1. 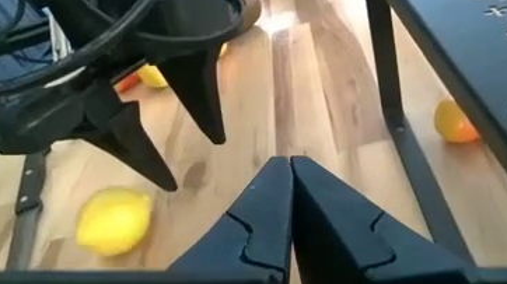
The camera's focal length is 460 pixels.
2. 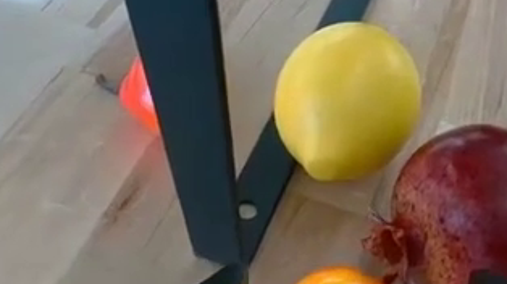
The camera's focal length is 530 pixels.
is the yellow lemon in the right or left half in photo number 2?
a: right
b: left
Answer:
a
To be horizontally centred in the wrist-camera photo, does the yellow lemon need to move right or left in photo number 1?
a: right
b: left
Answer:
a
